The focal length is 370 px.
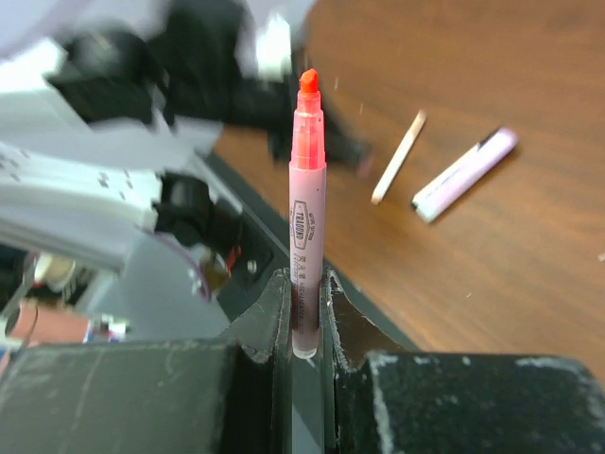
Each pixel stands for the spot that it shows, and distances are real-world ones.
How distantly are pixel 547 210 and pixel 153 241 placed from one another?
2.290 ft

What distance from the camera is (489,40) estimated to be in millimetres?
454

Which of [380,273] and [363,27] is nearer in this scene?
[380,273]

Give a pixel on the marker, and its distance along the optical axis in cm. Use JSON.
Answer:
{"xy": [465, 174], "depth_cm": 39.2}

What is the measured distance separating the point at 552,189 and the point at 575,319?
0.399 ft

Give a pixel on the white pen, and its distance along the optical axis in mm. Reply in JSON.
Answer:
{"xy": [397, 159], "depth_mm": 463}

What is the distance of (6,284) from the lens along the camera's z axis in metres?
1.269

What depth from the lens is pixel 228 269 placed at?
0.584 m

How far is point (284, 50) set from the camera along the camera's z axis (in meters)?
0.401

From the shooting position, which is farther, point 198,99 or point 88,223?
point 88,223

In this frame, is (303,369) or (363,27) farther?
(363,27)

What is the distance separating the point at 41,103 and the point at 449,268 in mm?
409

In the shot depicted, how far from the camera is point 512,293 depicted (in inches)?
13.27

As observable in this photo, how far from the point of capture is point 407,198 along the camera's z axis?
1.455 ft

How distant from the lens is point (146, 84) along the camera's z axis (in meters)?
0.312

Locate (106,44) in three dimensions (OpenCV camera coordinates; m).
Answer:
(-0.165, -0.152, 0.297)

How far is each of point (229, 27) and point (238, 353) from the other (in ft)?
1.023

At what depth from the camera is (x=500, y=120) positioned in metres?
0.407

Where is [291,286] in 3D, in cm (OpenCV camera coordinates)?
(-0.6, 1.8, 12.3)
